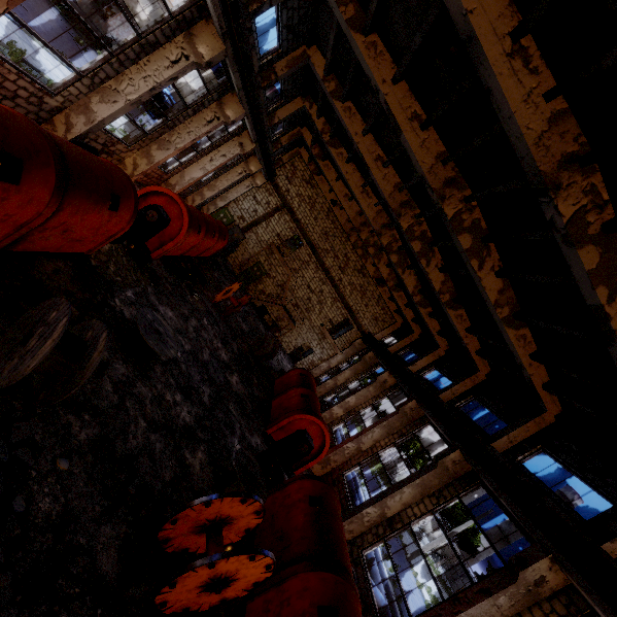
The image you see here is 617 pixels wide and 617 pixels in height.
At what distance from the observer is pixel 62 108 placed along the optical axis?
1007 centimetres

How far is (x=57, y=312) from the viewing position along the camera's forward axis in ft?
17.0

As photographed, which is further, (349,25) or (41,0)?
(41,0)

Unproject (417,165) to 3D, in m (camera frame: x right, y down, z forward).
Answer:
(3.70, -4.86, 11.16)

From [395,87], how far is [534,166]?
5.92m

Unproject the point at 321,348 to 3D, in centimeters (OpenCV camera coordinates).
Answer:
(124, 371, 3057)

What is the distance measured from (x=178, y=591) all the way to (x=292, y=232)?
26.1 m

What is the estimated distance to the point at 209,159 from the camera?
1900 cm

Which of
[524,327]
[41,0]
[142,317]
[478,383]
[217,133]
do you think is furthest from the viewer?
[41,0]

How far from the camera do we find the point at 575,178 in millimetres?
6858

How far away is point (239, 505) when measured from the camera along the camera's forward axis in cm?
608

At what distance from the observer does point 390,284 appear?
2527 cm

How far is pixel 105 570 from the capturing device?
4.96m

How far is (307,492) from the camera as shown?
31.5 feet

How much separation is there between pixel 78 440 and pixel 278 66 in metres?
15.8

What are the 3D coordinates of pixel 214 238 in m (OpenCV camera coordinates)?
(-5.33, -3.99, 18.66)

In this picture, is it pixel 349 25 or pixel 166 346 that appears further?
pixel 349 25

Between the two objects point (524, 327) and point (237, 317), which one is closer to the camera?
point (524, 327)

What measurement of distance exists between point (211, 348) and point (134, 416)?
6.66 metres

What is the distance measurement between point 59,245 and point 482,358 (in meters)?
17.9

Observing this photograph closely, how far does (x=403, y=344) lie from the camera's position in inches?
1025

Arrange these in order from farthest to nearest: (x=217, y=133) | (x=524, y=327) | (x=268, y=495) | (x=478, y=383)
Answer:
(x=217, y=133) → (x=478, y=383) → (x=524, y=327) → (x=268, y=495)

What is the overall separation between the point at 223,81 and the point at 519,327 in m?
15.4
